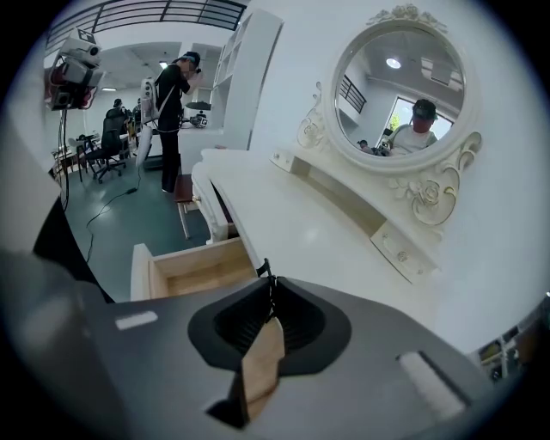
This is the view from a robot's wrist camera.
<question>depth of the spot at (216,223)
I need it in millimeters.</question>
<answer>It's about 319 millimeters away.</answer>
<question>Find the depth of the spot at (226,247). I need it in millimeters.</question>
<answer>Depth: 299 millimeters.</answer>
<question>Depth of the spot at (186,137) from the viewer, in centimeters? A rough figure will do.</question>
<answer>87 centimeters.</answer>
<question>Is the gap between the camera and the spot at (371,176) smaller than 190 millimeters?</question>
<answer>no</answer>
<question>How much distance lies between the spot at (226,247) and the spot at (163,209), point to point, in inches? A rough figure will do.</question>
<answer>Around 58 inches, point to point.</answer>
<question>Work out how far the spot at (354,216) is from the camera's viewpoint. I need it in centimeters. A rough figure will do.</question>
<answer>Roughly 41 centimeters from the viewpoint.</answer>
